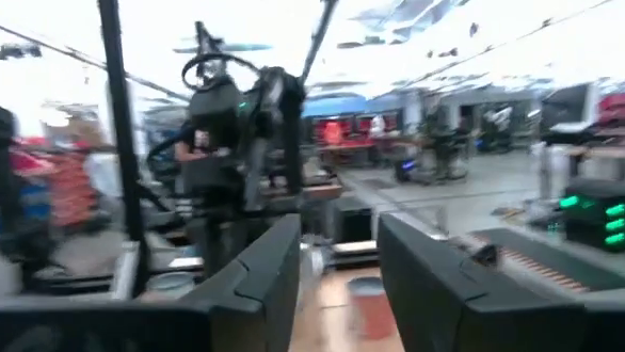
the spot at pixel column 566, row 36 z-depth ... 4736 mm.
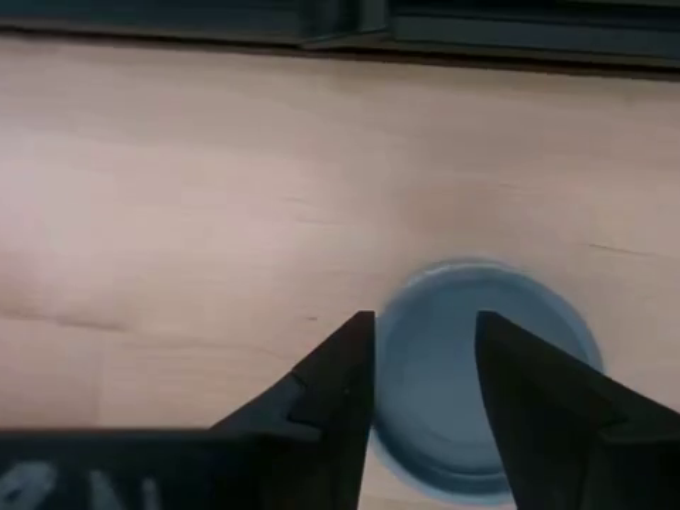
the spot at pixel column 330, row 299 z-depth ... 158 mm.
